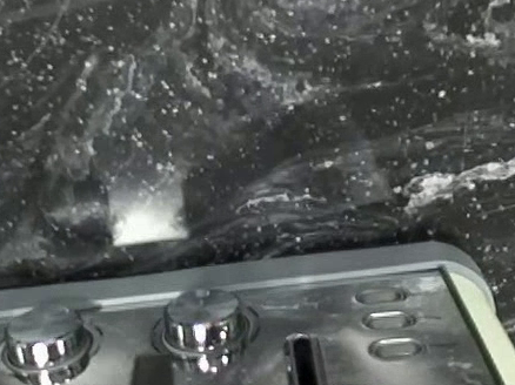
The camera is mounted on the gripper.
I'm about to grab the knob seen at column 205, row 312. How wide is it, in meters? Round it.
approx. 0.03 meters
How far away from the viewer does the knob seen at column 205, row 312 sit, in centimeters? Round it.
approx. 29 centimeters
